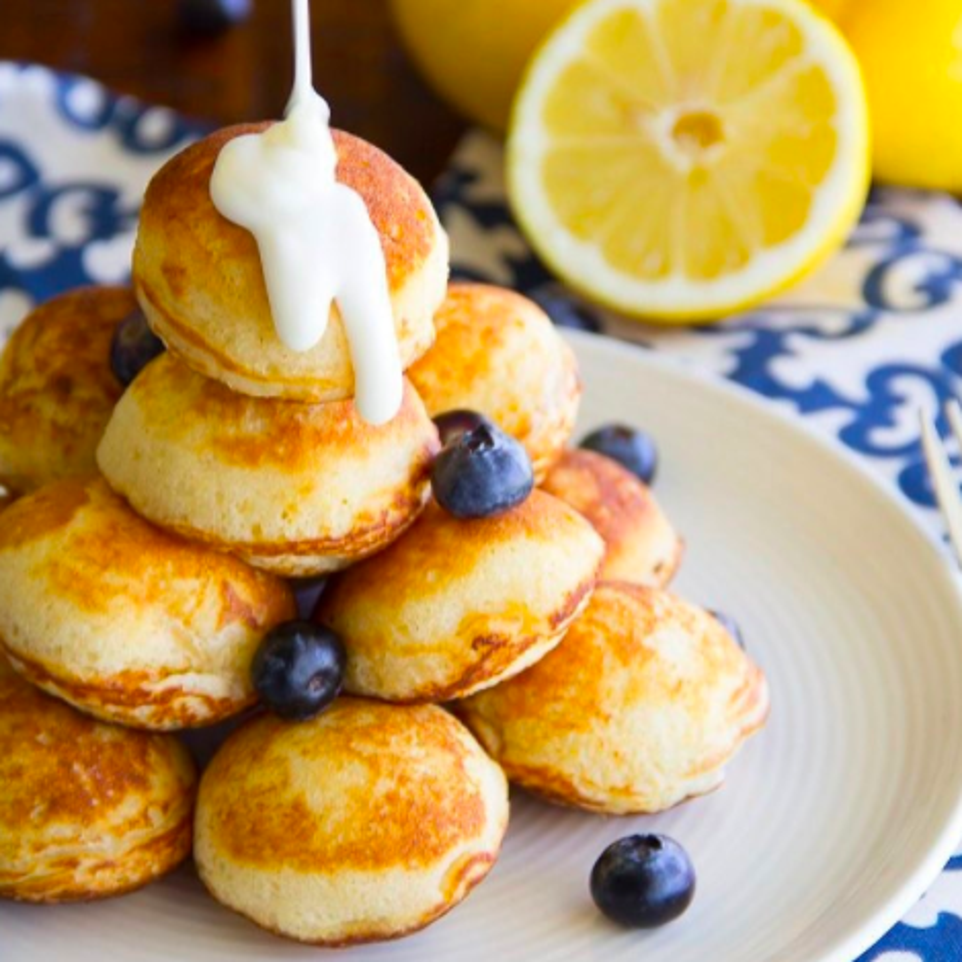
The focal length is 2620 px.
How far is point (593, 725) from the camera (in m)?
0.394
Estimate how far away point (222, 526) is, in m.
0.379
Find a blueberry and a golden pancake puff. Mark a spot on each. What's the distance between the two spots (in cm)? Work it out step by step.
Blueberry: pixel (483, 472), depth ≈ 38.1 cm
Golden pancake puff: pixel (267, 470), depth ≈ 37.6 cm
Offset in the image plane ≈ 3.1 cm
Depth offset = 38.1 - 37.6 = 0.5 cm
Straight-line distance = sqrt(offset in the image plane^2 + depth offset^2) = sqrt(3.1^2 + 0.5^2) = 3.1 cm
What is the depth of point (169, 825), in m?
0.387
